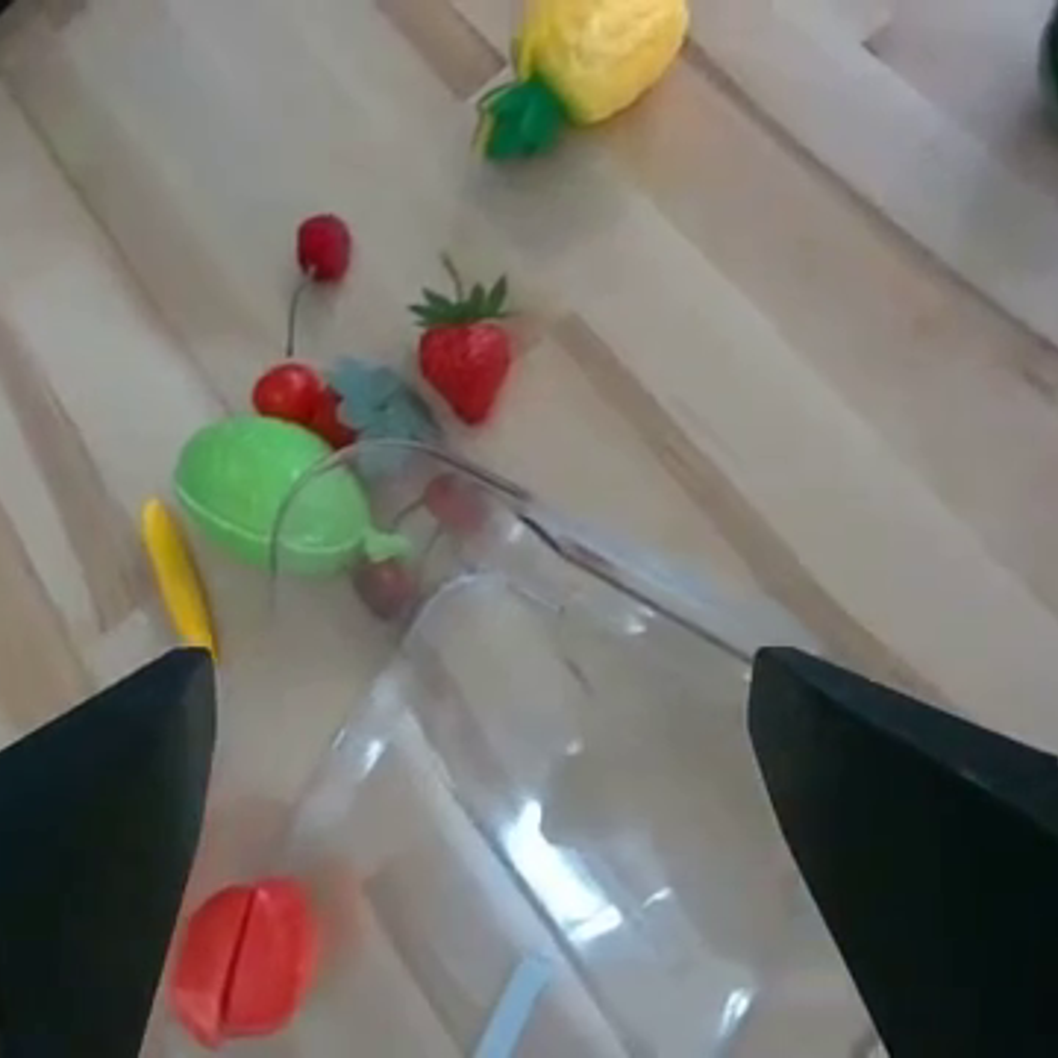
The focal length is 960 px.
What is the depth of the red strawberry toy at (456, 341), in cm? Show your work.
Physical size ≈ 3.1 cm
Edge pixels: (417, 344), (511, 339)
Size in the image = √((511 − 417)² + (344 − 339)²) = 94 px
Depth = focal length × physical size / size in the image = 960 × 3.1 / 94 = 31.7 cm
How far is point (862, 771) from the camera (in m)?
0.086
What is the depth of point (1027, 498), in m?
0.282
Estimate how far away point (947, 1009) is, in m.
0.076
